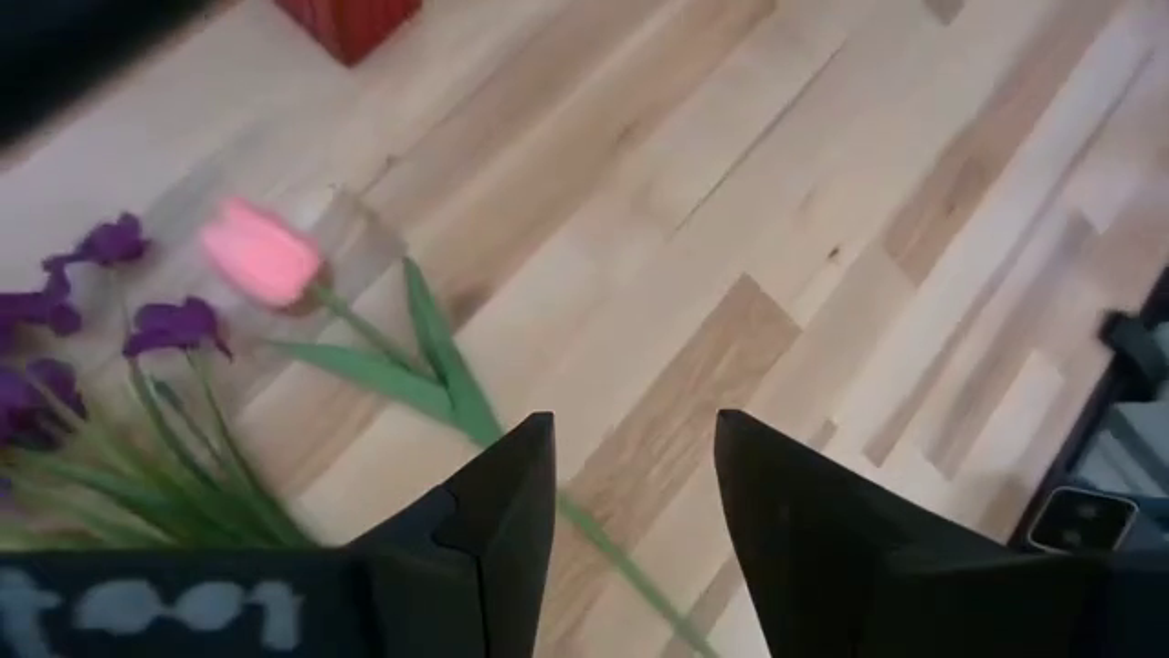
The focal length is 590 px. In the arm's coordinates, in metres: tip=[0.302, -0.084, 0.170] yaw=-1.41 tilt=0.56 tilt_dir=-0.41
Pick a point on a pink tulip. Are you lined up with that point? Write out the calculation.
Pink tulip: at (262, 253)
Going straight down, the gripper lands at: (489, 418)
Gap right in the image ~ -0.096 m
Gap up in the image ~ 0.067 m
Image right, in the arm's axes = (cos(yaw), sin(yaw)) = (cos(-1.41), sin(-1.41)) = (0.160, -0.987)
Image up, in the arm's axes = (-sin(yaw), cos(yaw)) = (0.987, 0.160)
Move = gap right * image right + gap up * image up = -0.096 * (0.160, -0.987) + 0.067 * (0.987, 0.160) = (0.051, 0.105) m
New position = tip + move = (0.302, -0.084) + (0.051, 0.105) = (0.353, 0.021) m
Distance to move = sqrt(0.051**2 + 0.105**2) = 0.117 m
Lined up (within 0.02 m)? 0.117 >= 0.02, so no
